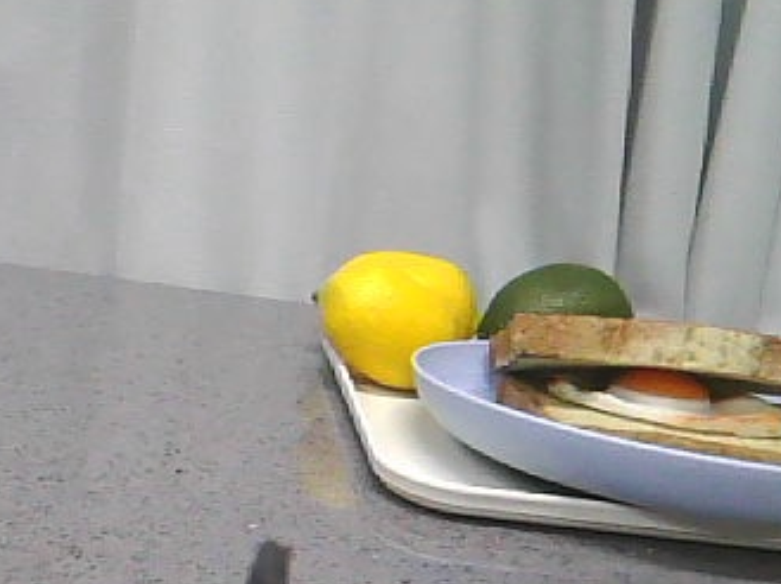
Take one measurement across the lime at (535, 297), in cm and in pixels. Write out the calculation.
Real size ≈ 6.9 cm
Opposite edges: (490, 304), (617, 287)
Apparent size = √((617 - 490)² + (304 - 287)²) = 128 px
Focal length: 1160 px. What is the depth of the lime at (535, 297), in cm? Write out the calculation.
Distance = focal length · real size / apparent size = 1160 · 6.9 / 128 = 62.5 cm
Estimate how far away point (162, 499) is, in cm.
43.0
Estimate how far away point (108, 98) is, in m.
0.740
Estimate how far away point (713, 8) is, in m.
0.737
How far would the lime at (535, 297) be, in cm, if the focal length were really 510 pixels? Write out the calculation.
Distance = focal length · real size / apparent size = 510 · 6.9 / 128 = 27.5 cm
